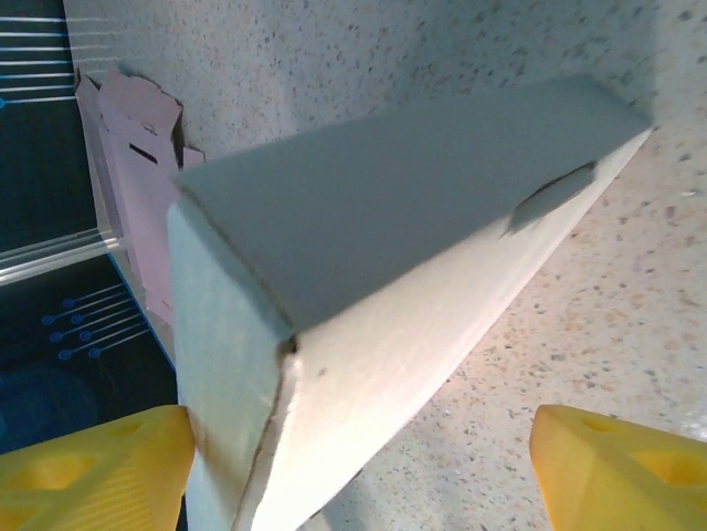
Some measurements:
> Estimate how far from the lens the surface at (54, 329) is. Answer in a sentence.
The surface at (54, 329) sits 74.2 cm from the camera.
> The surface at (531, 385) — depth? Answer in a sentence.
The surface at (531, 385) lies at roughly 18.4 cm from the camera.
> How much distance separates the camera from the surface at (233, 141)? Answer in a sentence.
In this image, the depth of the surface at (233, 141) is roughly 30.3 cm.
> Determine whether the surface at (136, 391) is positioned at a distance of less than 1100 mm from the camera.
yes
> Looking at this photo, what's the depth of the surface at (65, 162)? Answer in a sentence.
Seen from the camera, the surface at (65, 162) lies at a depth of 67.7 cm.
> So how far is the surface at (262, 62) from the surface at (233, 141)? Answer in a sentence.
The distance separating the surface at (262, 62) and the surface at (233, 141) is roughly 7.1 cm.
